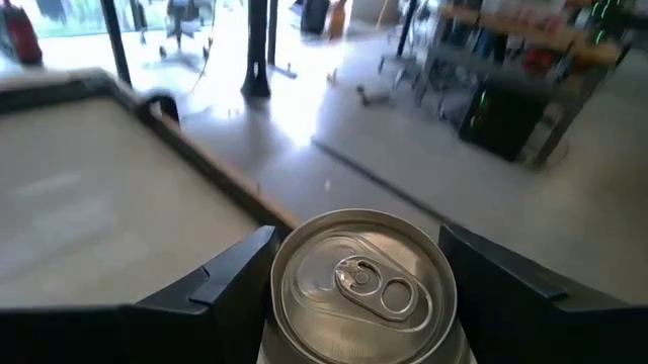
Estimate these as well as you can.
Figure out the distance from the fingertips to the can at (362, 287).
0.021 meters in a straight line.

